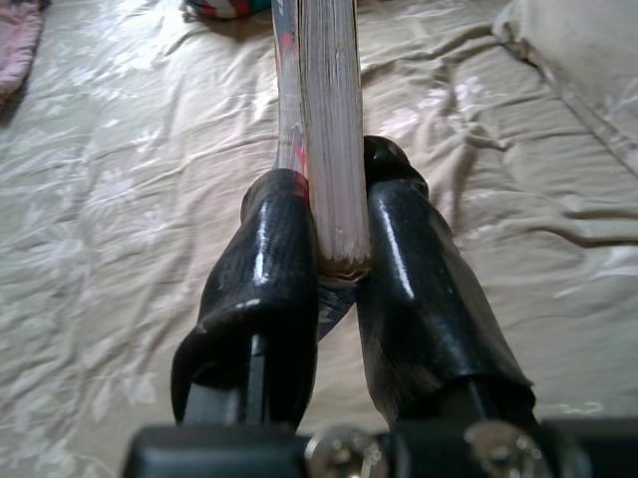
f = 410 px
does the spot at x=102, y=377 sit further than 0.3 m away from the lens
Yes
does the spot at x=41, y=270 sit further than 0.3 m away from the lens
Yes
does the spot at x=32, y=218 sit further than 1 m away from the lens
No
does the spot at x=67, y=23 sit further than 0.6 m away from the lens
Yes
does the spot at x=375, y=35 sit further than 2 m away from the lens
No
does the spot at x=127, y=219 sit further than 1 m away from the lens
No
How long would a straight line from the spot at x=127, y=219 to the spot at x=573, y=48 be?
0.632 m
